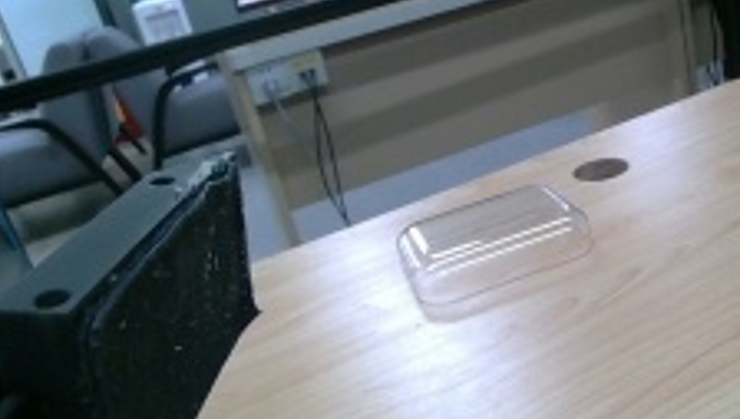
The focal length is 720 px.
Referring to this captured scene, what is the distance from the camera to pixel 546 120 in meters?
1.56

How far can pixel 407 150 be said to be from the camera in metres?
1.53

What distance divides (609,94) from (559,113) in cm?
12.6

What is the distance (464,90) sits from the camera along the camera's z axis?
1.51m

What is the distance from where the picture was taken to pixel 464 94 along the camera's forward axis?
1512mm

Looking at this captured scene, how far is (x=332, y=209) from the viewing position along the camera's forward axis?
1.54m

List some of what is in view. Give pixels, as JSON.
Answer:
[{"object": "clear plastic lid", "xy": [497, 239]}]

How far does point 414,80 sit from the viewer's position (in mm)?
1484

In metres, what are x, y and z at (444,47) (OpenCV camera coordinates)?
(0.156, -0.336, 1.469)

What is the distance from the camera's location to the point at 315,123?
1.48 metres

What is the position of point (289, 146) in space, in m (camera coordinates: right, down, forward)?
(-0.158, -0.129, 1.487)

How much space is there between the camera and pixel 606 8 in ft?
4.90
